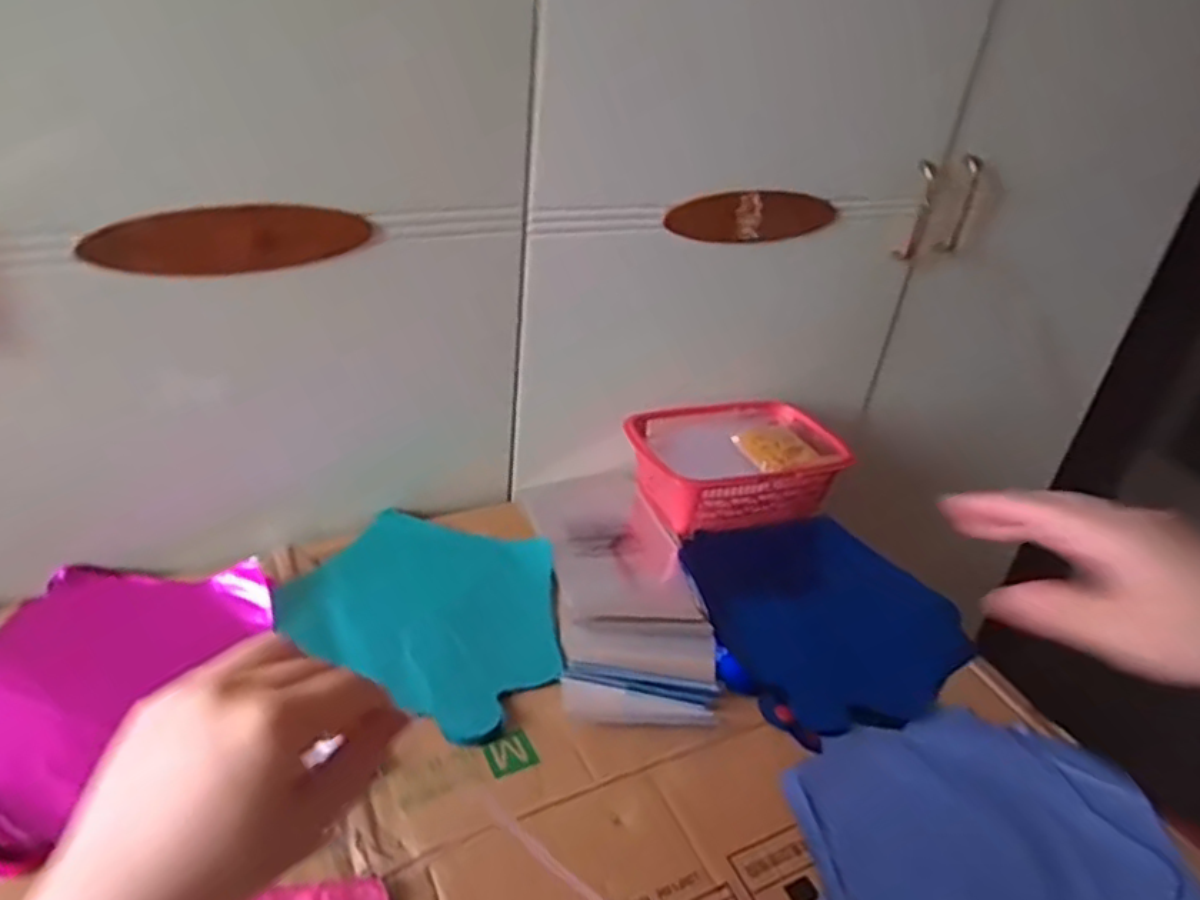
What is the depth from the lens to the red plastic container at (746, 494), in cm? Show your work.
Edges: (636, 480), (846, 445)
Real size across the line of sight ≈ 22.1 cm
Size in pixels = √((846 - 636)² + (480 - 445)²) = 213 px
Focal length ≈ 820 px
Depth = focal length × real size / size in pixels = 820 × 22.1 / 213 = 85.1 cm
